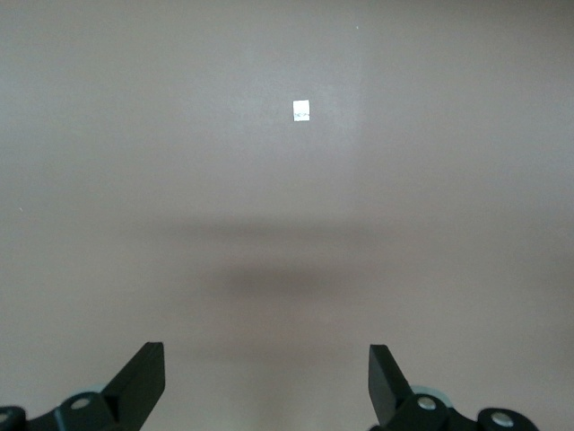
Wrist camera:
How far does the small white tag seen at column 302, row 111 lie from the point of view of this shot? Report lengths in cm. Digits only.
52.9
what is distance of the surface at column 126, row 187 to the camera
Report lengths in cm. Digits only.
54.6
How far away from the viewer does the surface at column 89, row 318 sit? Report lengths in cm. Digits only.
58.6
am i right that the surface at column 16, row 383 is further from camera than the surface at column 160, row 92
(Y/N)
Y.
Please report the distance between the lens and the surface at column 349, row 224. Report lengths in cm. Digits only.
56.3
Guess how far the surface at column 283, row 333 is from the lens. Report lengths in cm. Digits only.
59.6
What is the distance between the camera and the surface at column 265, row 268? Report lengths in cm. Digits only.
57.4
how far is the surface at column 126, row 187 from the surface at column 283, row 333 in real life
Report lengths in cm. Digits only.
35.2
